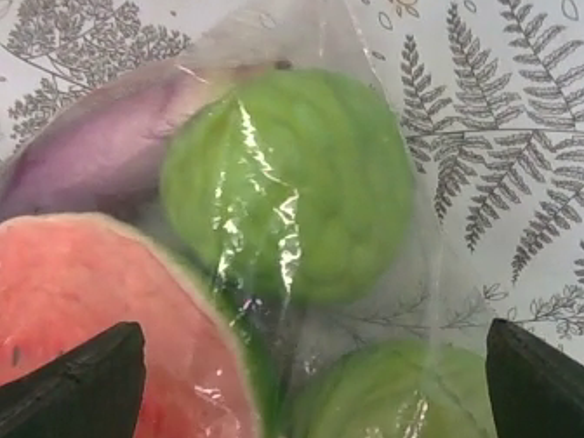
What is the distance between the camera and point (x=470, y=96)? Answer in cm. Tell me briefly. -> Point (x=470, y=96) is at a depth of 23.2 cm.
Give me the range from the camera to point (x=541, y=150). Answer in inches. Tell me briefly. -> The z-distance from the camera to point (x=541, y=150) is 8.9 in.
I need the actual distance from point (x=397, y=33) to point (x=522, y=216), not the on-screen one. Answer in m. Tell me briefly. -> Point (x=397, y=33) and point (x=522, y=216) sit about 0.076 m from each other.
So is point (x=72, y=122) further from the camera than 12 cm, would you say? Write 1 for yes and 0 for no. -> 1
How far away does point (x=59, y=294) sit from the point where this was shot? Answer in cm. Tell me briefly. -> Point (x=59, y=294) lies at roughly 20.6 cm from the camera.
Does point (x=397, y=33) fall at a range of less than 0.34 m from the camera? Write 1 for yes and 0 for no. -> 1
